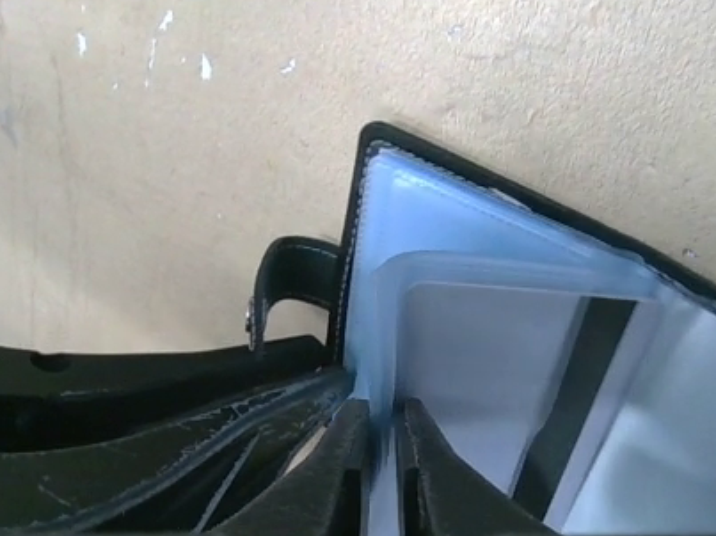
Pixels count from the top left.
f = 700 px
Determine the distance from the dark strip at (576, 391) to point (683, 419).
A) 4.2 cm
B) 2.3 cm
B
Need to know if point (445, 490) is further from the camera than the dark strip at (576, 391).
A) No
B) Yes
A
How far is point (477, 503) located from point (63, 334)?
A) 16.4 cm
B) 8.5 cm
C) 31.6 cm
C
